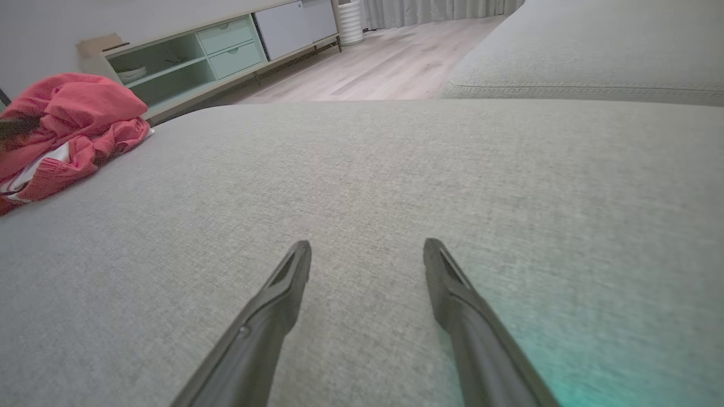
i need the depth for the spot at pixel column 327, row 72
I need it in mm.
About 2147 mm.

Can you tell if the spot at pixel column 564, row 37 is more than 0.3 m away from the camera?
Yes.

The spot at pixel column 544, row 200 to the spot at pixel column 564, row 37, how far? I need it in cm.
About 44.9 cm.

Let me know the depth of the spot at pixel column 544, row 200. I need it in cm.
About 11.9 cm.

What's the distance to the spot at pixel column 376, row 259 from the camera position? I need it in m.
About 0.114 m.

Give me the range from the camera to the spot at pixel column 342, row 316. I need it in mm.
About 99 mm.

